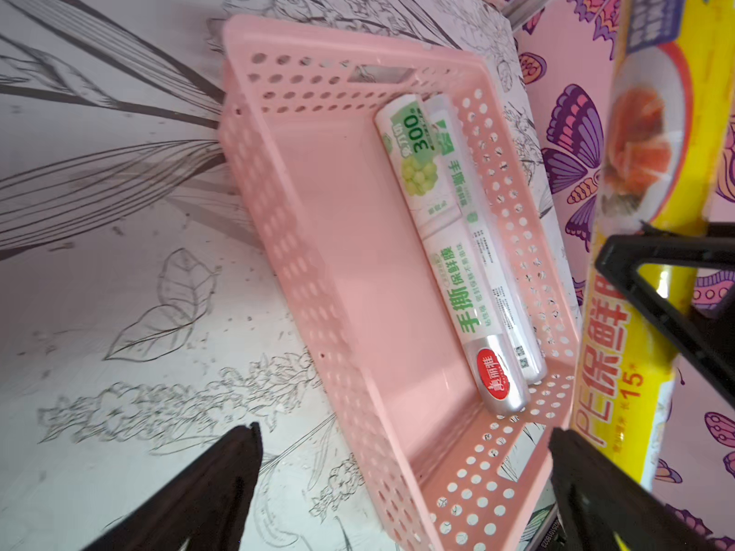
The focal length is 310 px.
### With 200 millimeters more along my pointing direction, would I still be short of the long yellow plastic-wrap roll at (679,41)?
no

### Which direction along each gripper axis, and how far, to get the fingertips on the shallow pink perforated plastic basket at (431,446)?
Move the gripper 24 millimeters right, 172 millimeters down and 120 millimeters forward.

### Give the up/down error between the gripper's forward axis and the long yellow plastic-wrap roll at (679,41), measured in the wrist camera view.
Around 107 millimeters up, I think.

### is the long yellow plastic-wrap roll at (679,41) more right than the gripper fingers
yes

